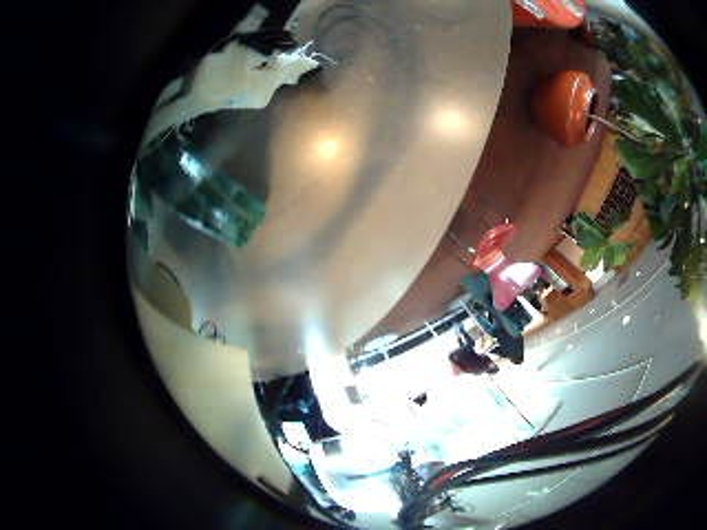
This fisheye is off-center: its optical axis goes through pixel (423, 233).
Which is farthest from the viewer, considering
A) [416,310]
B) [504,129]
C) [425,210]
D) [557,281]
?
[557,281]

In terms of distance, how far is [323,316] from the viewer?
0.14 meters

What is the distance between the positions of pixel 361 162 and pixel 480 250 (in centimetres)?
111.9

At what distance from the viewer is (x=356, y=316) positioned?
17.5cm

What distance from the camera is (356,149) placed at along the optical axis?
0.253 feet

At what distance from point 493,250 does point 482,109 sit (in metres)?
1.28

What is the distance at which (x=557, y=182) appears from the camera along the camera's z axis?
2.26 meters

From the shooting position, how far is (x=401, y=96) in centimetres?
7.0

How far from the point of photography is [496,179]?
1386mm

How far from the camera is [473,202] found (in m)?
1.42

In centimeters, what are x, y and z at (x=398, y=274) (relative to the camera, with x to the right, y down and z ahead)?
(-2.5, 4.2, 16.4)

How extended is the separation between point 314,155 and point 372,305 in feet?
0.53

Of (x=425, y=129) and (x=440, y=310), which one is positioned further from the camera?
(x=440, y=310)

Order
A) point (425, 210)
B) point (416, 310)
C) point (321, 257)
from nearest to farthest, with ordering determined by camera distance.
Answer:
point (321, 257) → point (425, 210) → point (416, 310)

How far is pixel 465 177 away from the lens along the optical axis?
130 mm

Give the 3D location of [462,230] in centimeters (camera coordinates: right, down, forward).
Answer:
(38.5, -2.5, 159.9)

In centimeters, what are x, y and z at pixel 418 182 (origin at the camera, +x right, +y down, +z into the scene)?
(-0.3, -3.5, 11.0)

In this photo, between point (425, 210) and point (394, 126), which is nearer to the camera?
point (394, 126)

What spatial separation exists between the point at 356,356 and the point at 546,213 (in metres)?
4.44

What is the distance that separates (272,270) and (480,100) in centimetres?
18.6

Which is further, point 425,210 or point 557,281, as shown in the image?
point 557,281

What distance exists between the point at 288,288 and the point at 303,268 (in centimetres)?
2.6

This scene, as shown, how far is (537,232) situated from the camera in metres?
3.23
